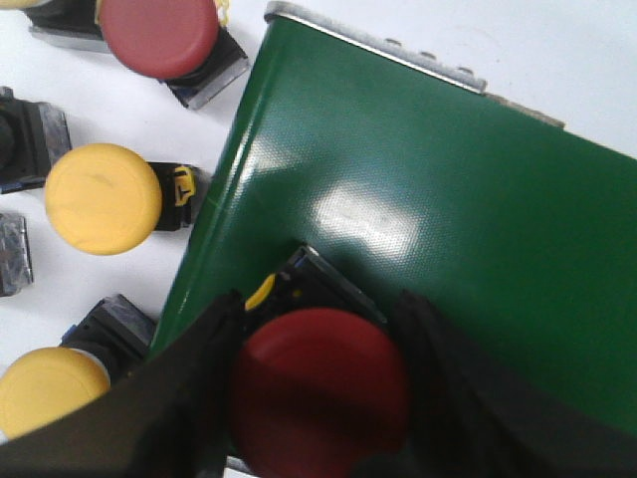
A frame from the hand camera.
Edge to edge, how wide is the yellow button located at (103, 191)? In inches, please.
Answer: 1.5 in
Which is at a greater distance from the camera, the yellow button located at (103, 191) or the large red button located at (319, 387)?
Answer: The yellow button
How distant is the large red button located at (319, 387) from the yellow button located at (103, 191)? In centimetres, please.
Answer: 10.6 cm
